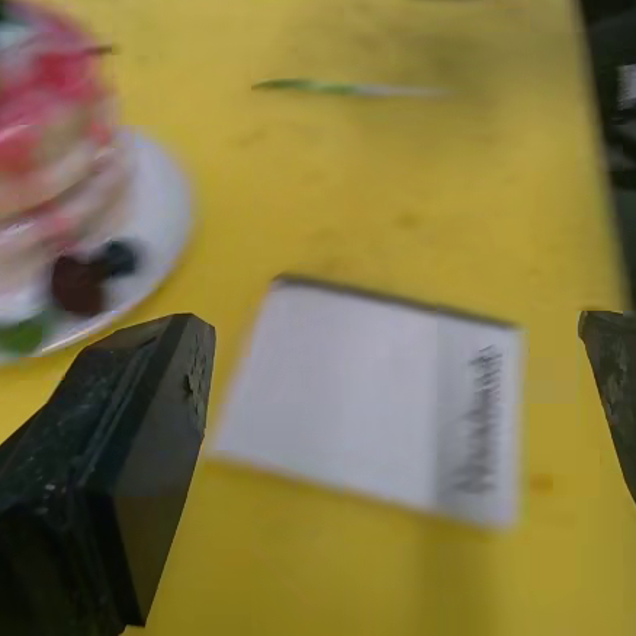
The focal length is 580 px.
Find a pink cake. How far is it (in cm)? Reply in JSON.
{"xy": [3, 186], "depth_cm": 14.5}
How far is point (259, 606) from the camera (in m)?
0.123
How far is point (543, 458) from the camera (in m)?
0.152
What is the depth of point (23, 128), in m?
0.141
